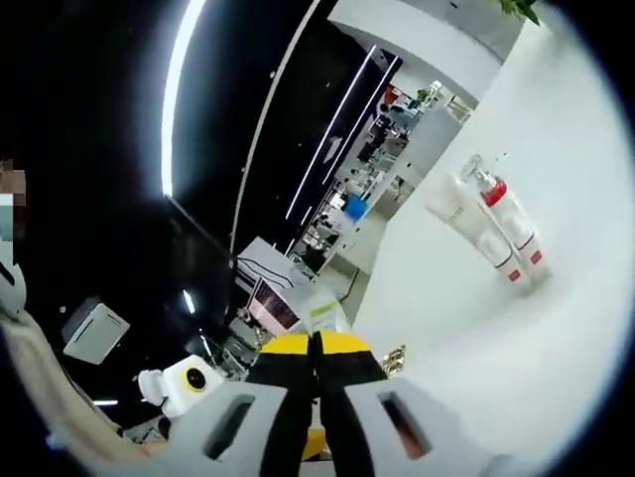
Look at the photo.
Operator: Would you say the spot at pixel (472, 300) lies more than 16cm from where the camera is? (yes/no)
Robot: Yes.
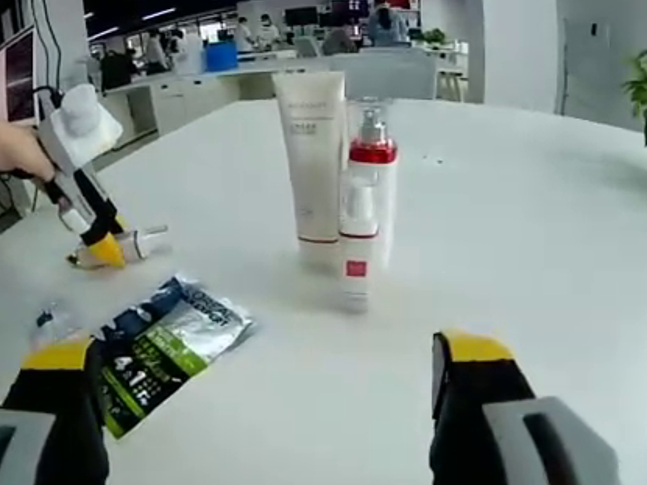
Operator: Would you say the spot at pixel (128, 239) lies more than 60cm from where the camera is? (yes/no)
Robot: No.
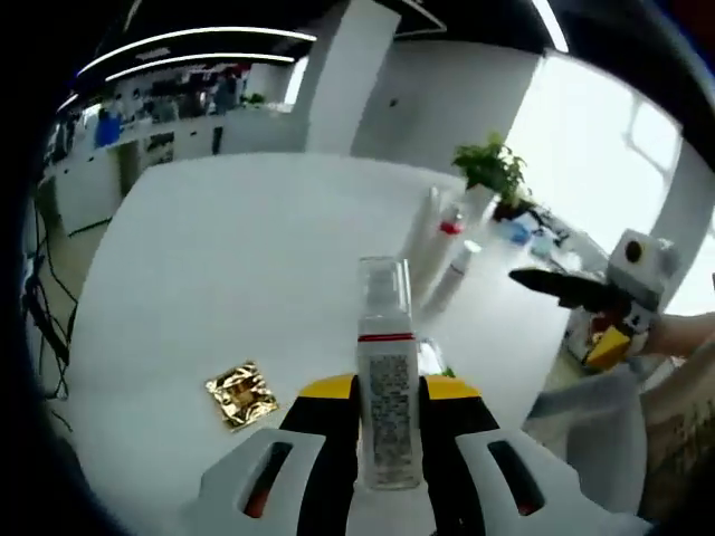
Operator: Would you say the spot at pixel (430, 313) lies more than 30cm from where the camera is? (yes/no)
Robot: Yes.
